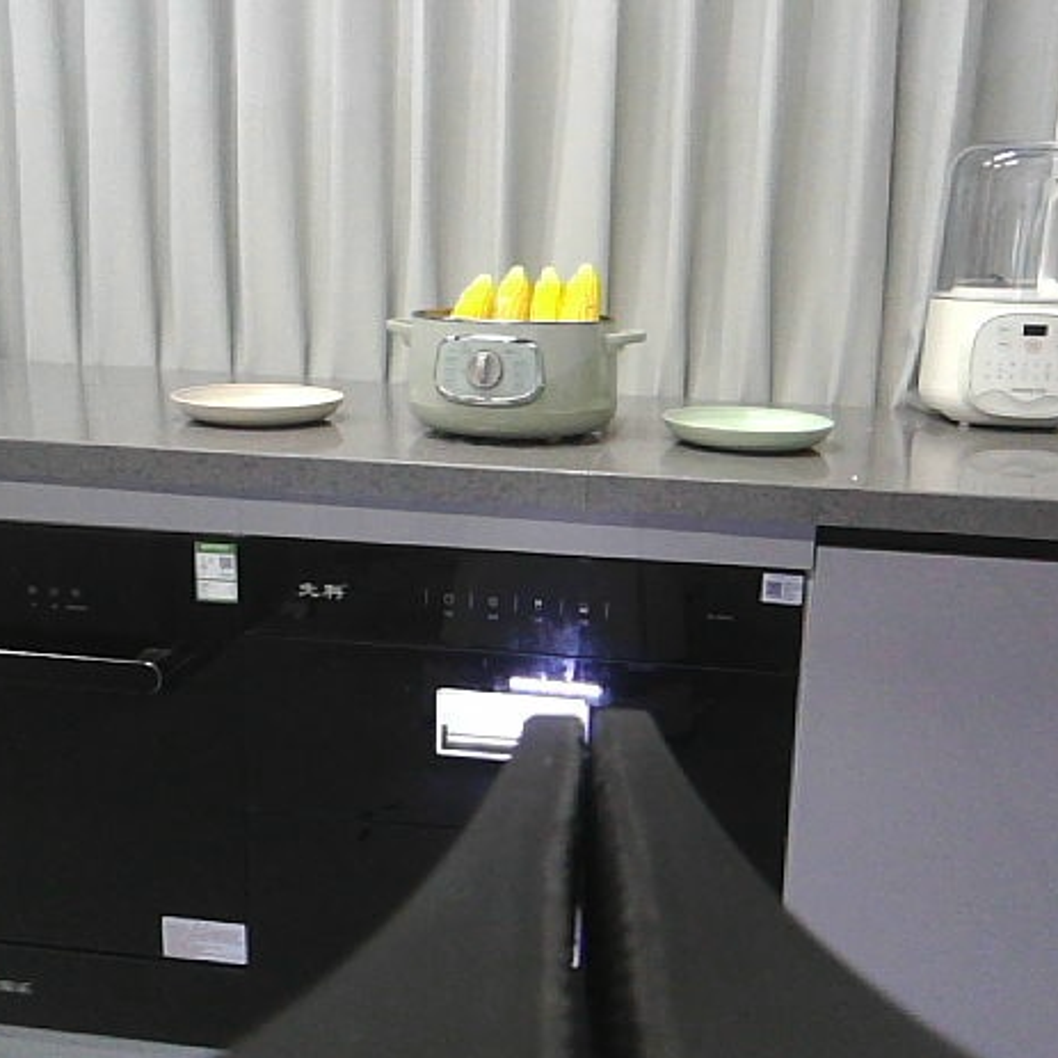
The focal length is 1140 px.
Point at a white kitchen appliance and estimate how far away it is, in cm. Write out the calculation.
Location: (1011, 309)
Endpoints: (1000, 423), (1026, 145)
Span in the image = sqrt((1026 - 1000)^2 + (423 - 145)^2) = 279 px
Real span ≈ 35.1 cm
Depth = focal length * real span / span in the image = 1140 * 35.1 / 279 = 143.4 cm
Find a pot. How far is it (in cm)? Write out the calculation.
Location: (487, 378)
Endpoints: (410, 372), (615, 381)
Span in the image = sqrt((615 - 410)^2 + (381 - 372)^2) = 205 px
Real span ≈ 24.4 cm
Depth = focal length * real span / span in the image = 1140 * 24.4 / 205 = 135.7 cm
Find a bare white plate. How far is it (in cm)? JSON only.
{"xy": [716, 423], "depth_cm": 129.4}
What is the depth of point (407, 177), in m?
1.680
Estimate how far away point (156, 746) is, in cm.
128.2
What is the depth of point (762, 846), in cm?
122.8
